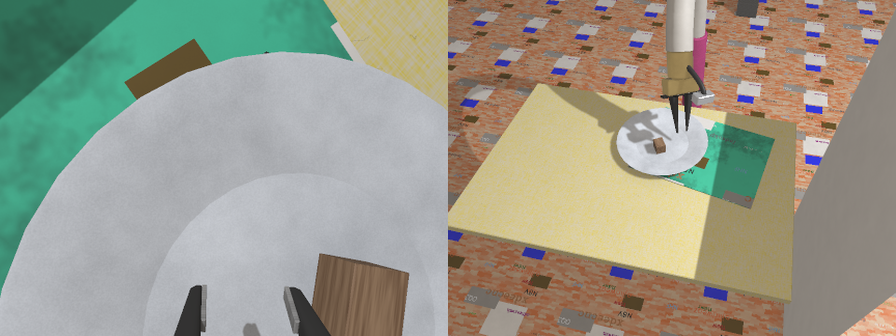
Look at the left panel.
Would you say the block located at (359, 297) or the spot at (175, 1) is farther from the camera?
The spot at (175, 1).
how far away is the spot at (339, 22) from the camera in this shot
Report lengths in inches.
8.1 in.
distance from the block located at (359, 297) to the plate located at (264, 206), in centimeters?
5.6 cm.
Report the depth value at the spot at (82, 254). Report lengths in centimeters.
14.6 cm.
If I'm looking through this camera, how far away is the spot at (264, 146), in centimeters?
17.6 cm.
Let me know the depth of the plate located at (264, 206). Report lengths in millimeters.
178 mm.
